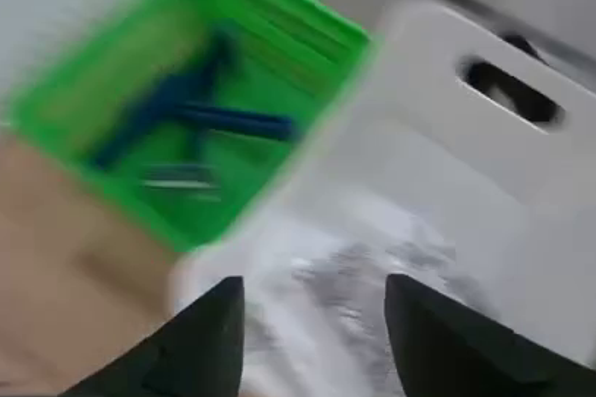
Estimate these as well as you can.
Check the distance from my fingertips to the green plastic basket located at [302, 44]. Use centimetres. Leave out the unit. 19.5
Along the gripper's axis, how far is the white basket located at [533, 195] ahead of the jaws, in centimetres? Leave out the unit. 16.2
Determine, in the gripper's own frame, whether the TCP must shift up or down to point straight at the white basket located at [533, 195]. down
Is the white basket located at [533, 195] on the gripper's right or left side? right
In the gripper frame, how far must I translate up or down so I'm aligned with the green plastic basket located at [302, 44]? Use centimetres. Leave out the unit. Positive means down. -4.9
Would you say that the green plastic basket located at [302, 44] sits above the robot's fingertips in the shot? yes
